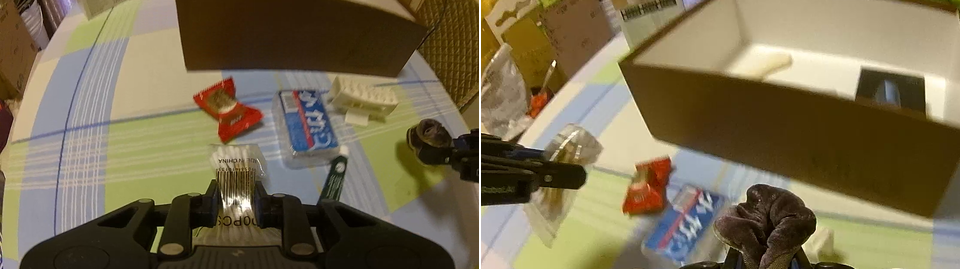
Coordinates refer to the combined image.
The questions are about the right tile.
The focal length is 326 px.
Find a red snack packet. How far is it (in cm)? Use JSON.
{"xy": [647, 187], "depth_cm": 32.4}
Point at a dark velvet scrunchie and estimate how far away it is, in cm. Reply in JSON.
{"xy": [766, 224], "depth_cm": 13.0}
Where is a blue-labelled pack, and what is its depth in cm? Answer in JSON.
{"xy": [690, 224], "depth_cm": 28.2}
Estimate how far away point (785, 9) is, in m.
0.441
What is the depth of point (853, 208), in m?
0.301
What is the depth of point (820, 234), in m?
0.241
